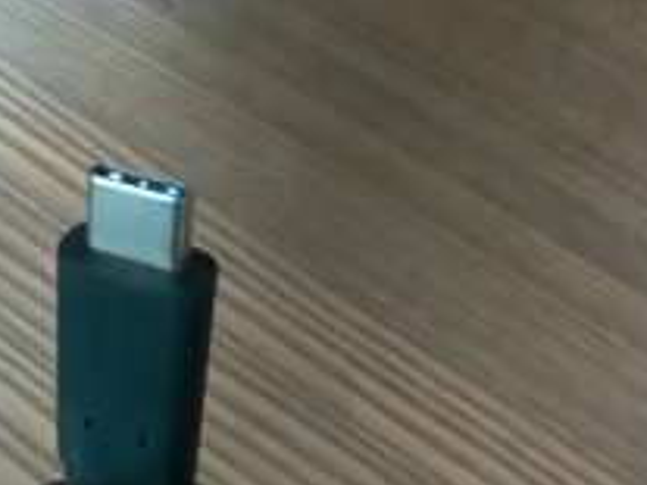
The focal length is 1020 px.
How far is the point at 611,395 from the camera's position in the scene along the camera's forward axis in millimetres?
303

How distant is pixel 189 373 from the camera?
0.281 feet

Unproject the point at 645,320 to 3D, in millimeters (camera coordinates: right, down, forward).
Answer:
(84, 20, 296)

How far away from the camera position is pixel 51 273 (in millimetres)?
319

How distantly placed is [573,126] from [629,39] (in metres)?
0.026

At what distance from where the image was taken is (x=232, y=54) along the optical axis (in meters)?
0.294

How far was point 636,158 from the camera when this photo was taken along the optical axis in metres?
0.286

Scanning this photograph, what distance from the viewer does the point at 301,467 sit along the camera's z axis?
12.68 inches

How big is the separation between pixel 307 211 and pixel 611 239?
8.1 centimetres

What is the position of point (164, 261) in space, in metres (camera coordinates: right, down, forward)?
(-0.013, 0.002, 0.083)

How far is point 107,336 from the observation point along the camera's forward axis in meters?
0.084

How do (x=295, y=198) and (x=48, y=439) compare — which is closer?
(x=295, y=198)

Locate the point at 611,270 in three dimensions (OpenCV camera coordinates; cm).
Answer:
(7.5, 0.7, 29.4)

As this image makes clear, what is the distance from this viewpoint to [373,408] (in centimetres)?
31.4

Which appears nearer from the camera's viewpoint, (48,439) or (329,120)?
(329,120)

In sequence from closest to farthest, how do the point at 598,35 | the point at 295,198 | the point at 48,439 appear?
1. the point at 598,35
2. the point at 295,198
3. the point at 48,439

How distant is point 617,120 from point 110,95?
0.464 ft

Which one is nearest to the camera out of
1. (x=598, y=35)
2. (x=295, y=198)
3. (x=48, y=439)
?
(x=598, y=35)

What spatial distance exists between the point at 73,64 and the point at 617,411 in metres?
0.184

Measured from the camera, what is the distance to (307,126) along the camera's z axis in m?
0.295

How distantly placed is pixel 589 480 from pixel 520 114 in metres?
0.105

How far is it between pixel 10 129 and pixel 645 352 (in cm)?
19.4
